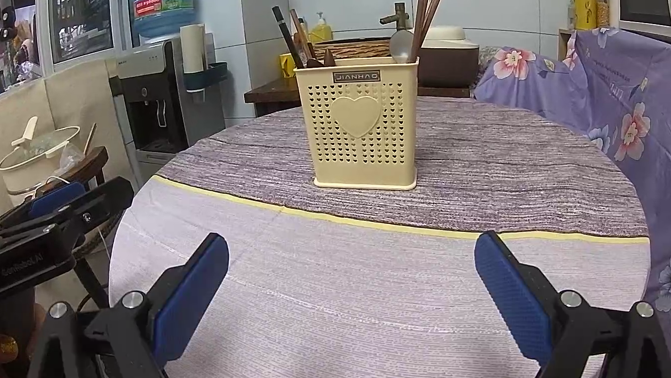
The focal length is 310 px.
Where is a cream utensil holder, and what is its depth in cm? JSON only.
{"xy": [364, 130], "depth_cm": 35.5}
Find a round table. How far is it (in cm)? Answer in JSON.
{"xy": [376, 325], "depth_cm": 19.8}
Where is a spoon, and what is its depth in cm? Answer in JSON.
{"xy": [404, 46], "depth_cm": 35.5}
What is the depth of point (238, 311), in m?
0.21
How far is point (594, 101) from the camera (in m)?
0.79
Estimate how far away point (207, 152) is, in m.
0.55
